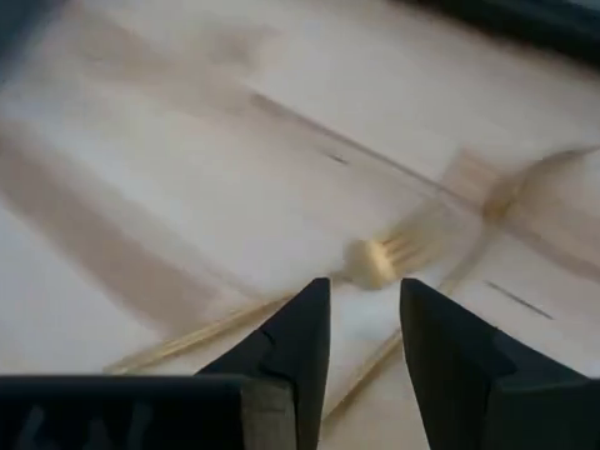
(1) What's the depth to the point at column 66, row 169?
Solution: 24.4 centimetres
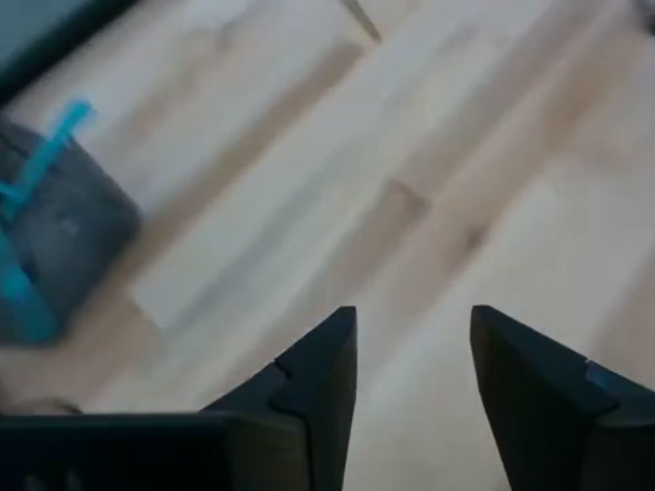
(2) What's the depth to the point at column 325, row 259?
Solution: 31.2 centimetres
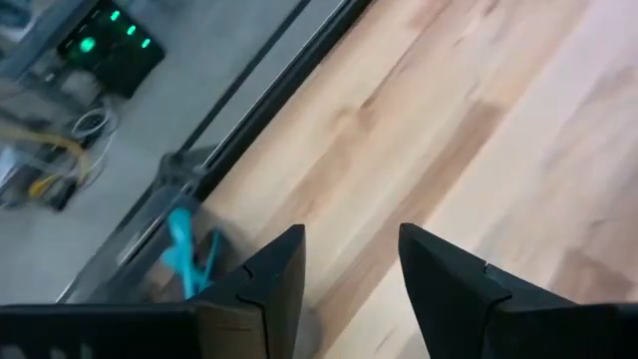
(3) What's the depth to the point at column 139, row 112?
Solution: 222.5 centimetres
